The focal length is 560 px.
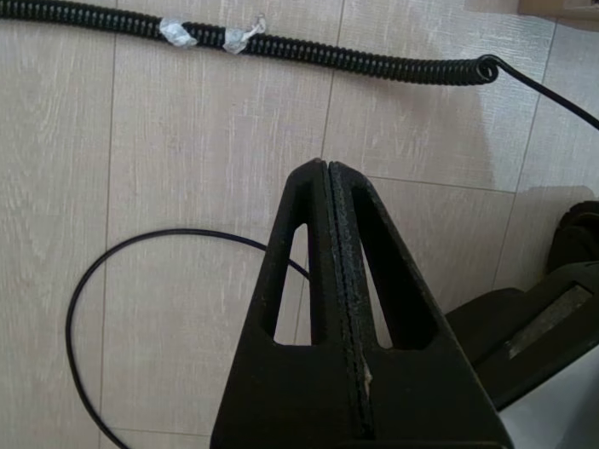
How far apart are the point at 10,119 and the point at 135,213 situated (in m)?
0.147

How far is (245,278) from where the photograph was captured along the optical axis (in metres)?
0.585

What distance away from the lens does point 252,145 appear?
1.782ft

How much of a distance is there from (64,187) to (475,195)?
0.414 m

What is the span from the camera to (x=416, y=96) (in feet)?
1.770

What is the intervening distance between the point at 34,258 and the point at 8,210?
56mm

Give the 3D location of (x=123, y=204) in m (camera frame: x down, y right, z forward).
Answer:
(-0.020, -0.178, 0.553)

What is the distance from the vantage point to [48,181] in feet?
1.771

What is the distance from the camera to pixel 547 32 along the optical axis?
1.738 feet

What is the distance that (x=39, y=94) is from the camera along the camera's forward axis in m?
0.512

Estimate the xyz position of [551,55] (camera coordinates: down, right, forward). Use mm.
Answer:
(-163, 243, 536)

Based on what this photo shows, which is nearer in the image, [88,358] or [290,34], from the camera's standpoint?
[290,34]

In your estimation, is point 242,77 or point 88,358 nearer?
point 242,77

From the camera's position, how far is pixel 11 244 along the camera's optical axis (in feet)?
1.830

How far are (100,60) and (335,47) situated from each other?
21.9 centimetres

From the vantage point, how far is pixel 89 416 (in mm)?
627

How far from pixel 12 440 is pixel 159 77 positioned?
450 mm

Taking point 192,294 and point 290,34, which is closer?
point 290,34

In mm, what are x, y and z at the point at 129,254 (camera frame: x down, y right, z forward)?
(31, -176, 570)

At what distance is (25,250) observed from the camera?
1.840 feet

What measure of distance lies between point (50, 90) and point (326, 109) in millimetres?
263
